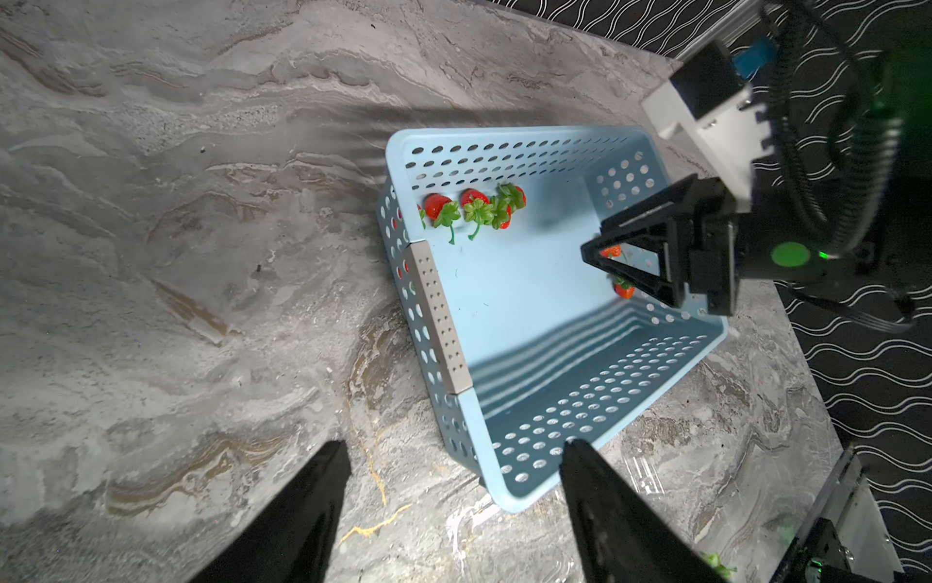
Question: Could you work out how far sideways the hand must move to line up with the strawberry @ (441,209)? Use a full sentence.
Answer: The side offset from the fingertips to the strawberry @ (441,209) works out to 0.015 m left.

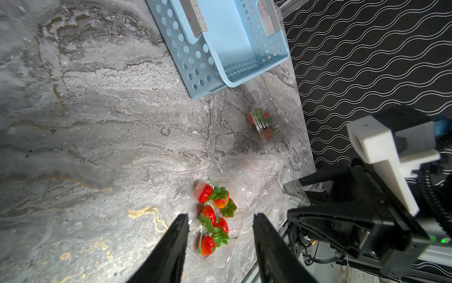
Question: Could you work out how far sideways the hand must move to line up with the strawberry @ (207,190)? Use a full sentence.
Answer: The side offset from the fingertips to the strawberry @ (207,190) works out to 0.022 m left.

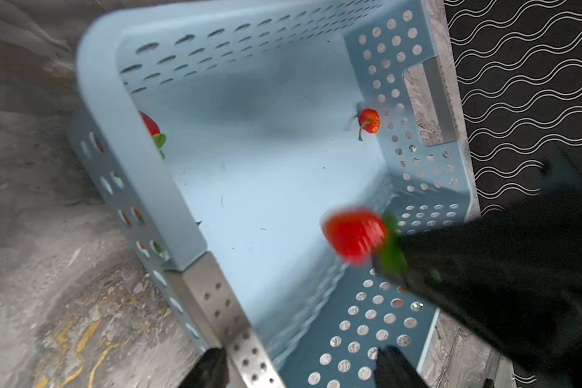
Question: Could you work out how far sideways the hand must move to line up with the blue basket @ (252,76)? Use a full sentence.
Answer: The side offset from the fingertips to the blue basket @ (252,76) works out to 0.038 m left.

